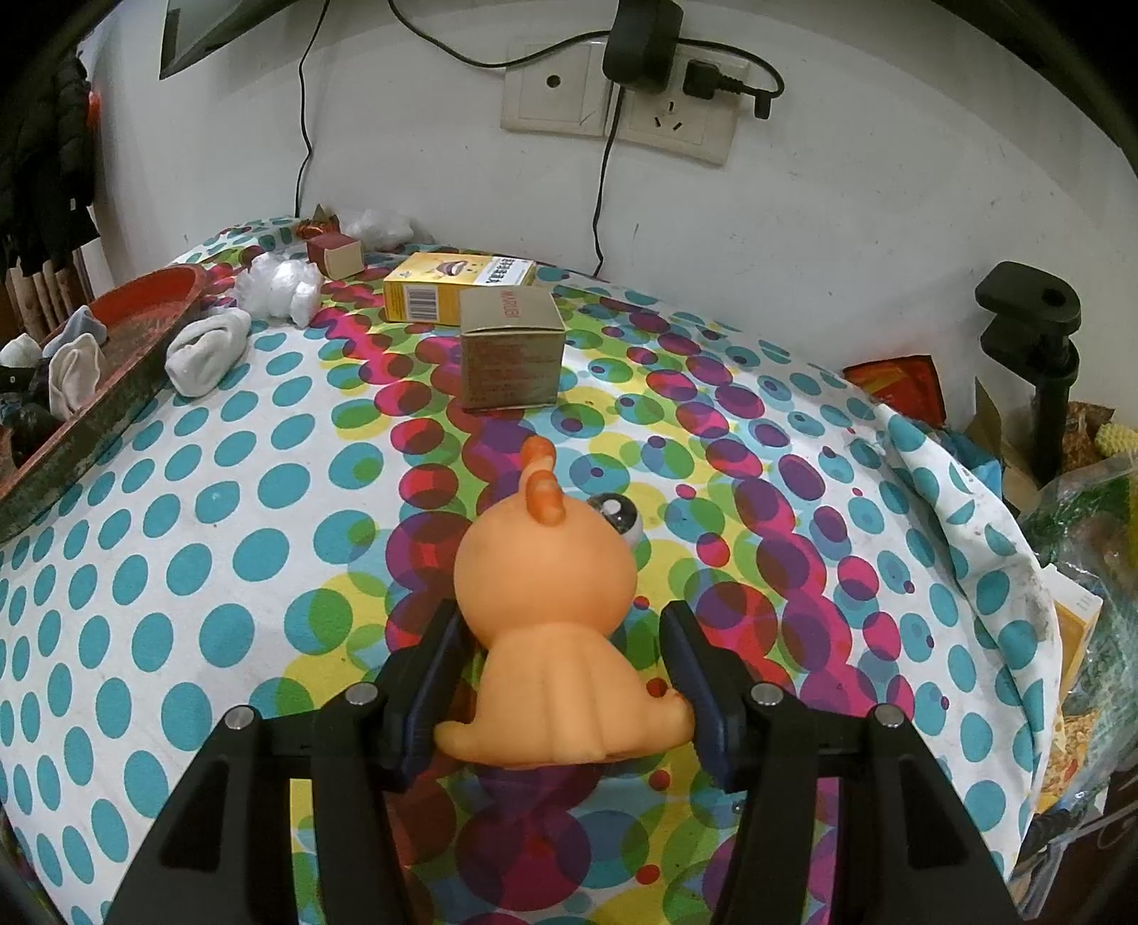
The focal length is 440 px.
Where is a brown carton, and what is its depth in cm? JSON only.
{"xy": [511, 326], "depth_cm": 16.6}
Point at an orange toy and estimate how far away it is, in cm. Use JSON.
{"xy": [543, 573], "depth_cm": 9.2}
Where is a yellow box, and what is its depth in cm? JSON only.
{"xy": [420, 290], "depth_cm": 22.8}
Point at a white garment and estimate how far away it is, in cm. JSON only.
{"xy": [207, 348], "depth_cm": 17.5}
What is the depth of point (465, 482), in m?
0.167
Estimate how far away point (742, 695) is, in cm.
7.5
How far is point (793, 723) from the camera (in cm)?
6.4
